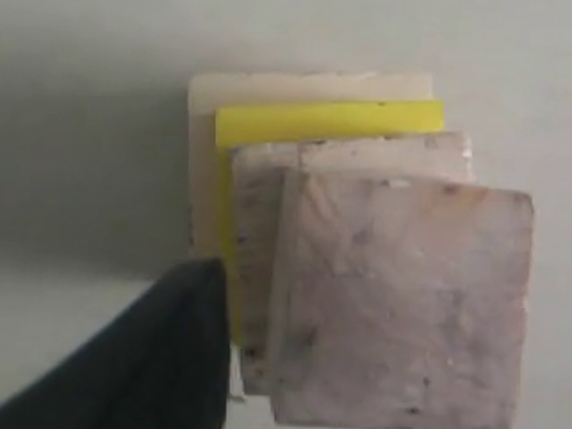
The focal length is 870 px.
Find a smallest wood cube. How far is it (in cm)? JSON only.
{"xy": [398, 312], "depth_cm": 13.8}
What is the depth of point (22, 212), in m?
0.338
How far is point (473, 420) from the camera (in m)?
0.140
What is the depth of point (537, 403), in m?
0.379
